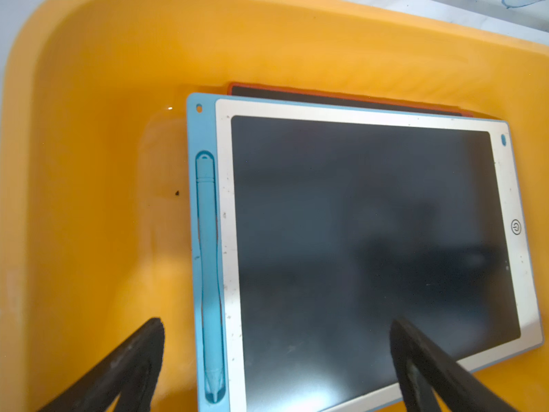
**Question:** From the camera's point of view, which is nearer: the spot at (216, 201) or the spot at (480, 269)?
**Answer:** the spot at (216, 201)

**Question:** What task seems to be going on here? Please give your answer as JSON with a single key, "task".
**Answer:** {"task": "picking up or placing a writing tablet in a bin"}

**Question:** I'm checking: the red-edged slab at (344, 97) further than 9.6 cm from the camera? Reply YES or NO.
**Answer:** YES

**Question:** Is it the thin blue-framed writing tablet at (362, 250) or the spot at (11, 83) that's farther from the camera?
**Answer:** the thin blue-framed writing tablet at (362, 250)

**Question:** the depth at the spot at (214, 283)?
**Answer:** 12.4 cm

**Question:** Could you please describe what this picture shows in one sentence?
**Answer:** A blue and white writing tablet with a dark screen lies on top of another, orange-red-edged one in a yellow-orange bin, with two dark gripper fingers at the bottom of the view.

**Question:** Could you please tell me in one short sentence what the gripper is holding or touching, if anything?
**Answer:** The gripper doesn't appear to be holding anything, as its fingers are open.

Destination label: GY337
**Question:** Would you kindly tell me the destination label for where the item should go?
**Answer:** It's GY337.

